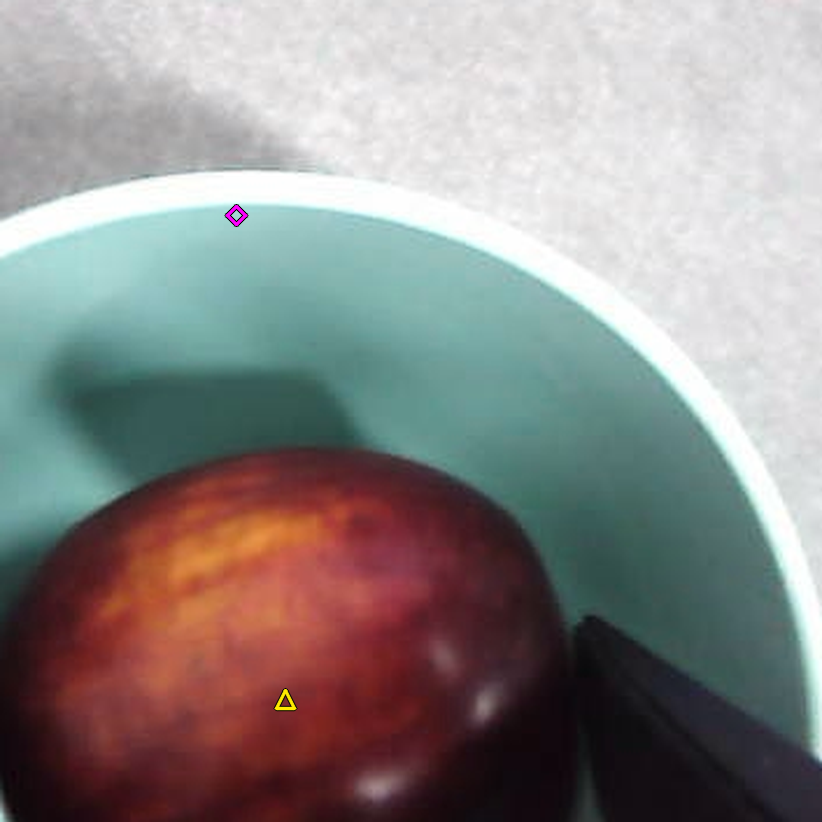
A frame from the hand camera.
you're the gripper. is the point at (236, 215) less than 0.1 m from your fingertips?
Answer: Yes.
